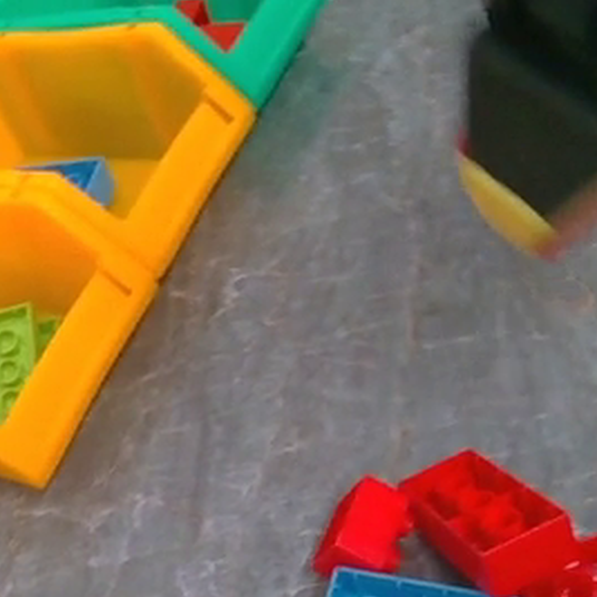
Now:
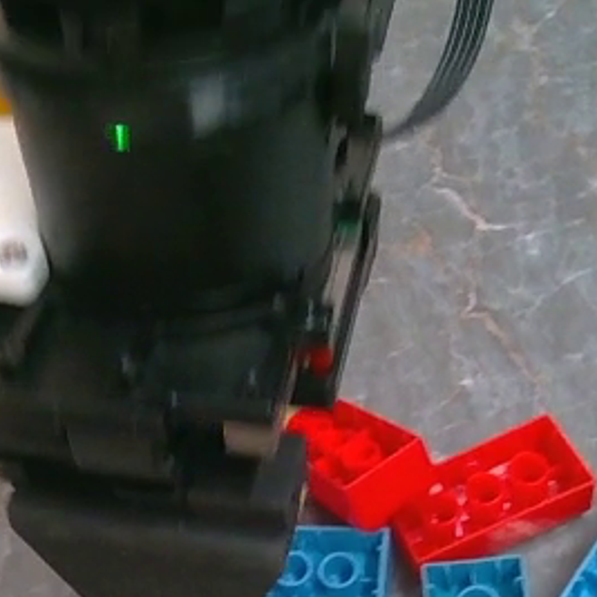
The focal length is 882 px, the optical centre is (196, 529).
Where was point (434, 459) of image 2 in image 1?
[578, 536]
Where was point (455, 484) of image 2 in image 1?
[592, 562]
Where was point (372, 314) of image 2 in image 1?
[524, 371]
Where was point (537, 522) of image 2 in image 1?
out of view
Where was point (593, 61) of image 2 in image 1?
out of view
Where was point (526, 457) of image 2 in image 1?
out of view
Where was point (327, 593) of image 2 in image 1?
out of view
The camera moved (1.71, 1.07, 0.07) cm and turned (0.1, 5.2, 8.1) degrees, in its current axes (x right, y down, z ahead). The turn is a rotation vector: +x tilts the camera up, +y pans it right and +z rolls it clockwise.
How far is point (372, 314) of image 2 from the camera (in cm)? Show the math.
Match in image 1: (524, 371)
Lens distortion: small
Without the rotation = (524, 371) rotated by (-0.1, -5.2, -8.1) degrees = (411, 339)
Disparity in x = 411 − 372 = 39 px
Pixels from centre = 411 − 196 = 215 px
Depth = (focal length × move right − pixels from centre × move ahead) ÷ disparity = (882 × 1.71 − 215 × 0.07) ÷ 39 = (1508.22 − 15.05) ÷ 39 = 1493.17 ÷ 39 = 38.3 cm
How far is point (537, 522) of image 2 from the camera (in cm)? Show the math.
Match in image 1: out of view, so can't triangulate
Depth ≈ 29.6 cm
